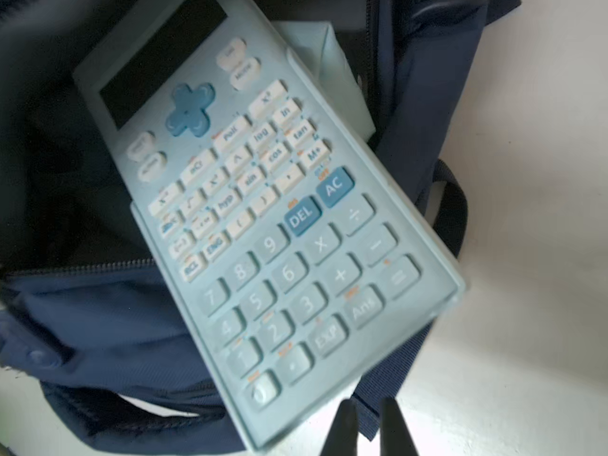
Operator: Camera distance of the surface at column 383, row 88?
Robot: Depth: 143 mm.
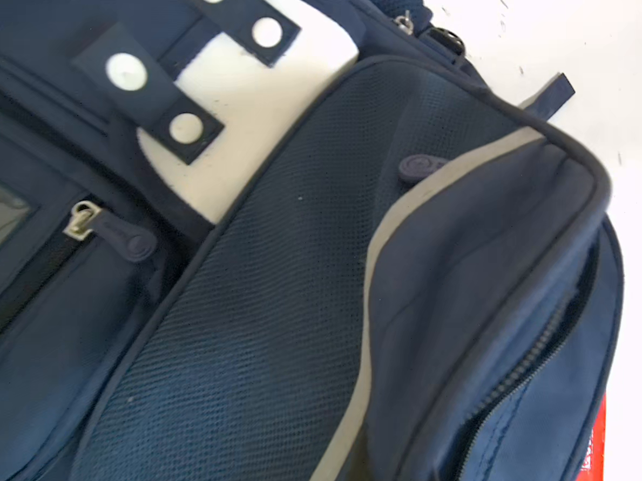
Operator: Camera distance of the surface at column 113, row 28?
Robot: Depth: 178 mm.
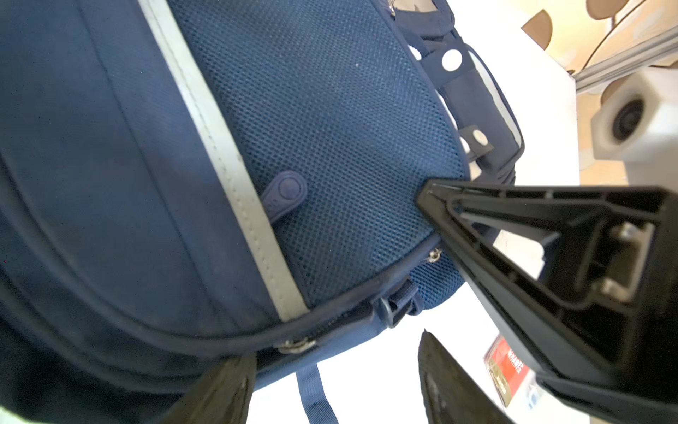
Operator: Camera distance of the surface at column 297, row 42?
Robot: Depth: 112 mm.
